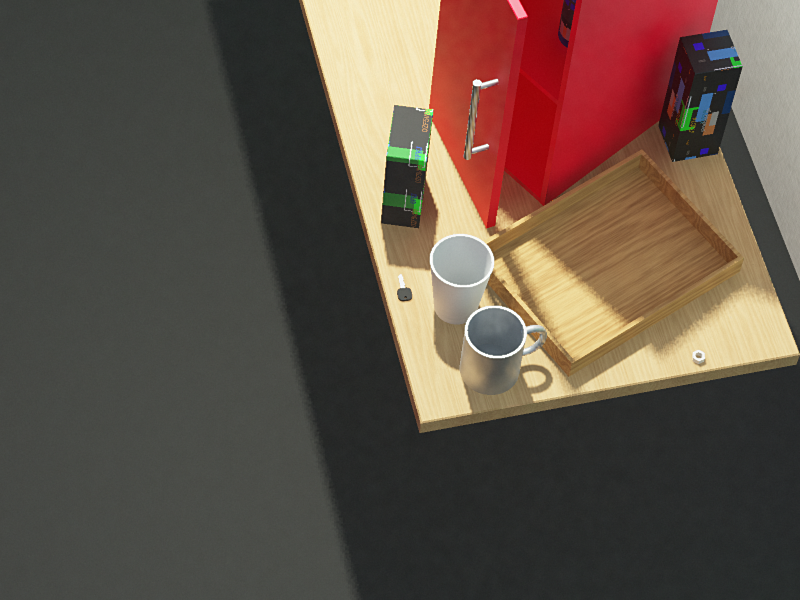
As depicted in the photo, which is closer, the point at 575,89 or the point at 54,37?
the point at 575,89

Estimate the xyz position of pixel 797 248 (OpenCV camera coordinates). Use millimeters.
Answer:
(714, -93, 4209)

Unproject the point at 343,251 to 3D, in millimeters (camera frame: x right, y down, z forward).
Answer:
(-101, -87, 4205)

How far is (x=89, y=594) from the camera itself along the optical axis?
12.504ft

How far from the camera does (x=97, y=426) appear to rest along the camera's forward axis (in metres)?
3.982

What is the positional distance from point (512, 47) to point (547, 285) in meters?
0.425

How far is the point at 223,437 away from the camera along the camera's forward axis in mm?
3984

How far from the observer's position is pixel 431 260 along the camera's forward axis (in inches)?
125.23

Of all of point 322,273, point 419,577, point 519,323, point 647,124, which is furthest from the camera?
point 322,273

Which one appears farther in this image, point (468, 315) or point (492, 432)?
point (492, 432)

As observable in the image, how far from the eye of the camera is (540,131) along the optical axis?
135.57 inches

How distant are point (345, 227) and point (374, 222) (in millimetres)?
887

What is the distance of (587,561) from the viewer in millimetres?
3894

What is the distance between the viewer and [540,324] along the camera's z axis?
3.229 m

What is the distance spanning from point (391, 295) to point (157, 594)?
2.684ft

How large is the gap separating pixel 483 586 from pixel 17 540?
77.1cm

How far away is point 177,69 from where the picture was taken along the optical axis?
4.409 meters
